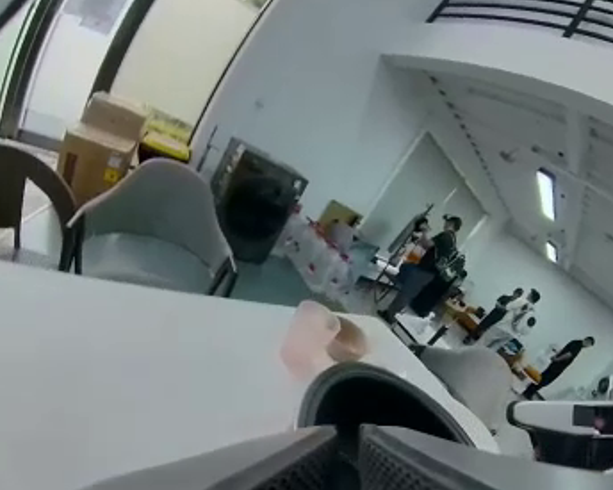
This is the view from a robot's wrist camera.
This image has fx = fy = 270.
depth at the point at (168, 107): 2.91 metres
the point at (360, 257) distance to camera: 4.01 metres
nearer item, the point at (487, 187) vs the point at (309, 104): the point at (309, 104)
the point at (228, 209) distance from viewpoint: 2.40 metres
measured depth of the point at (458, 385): 1.16 metres
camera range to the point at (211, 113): 2.85 metres
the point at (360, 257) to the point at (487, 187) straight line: 3.75 metres
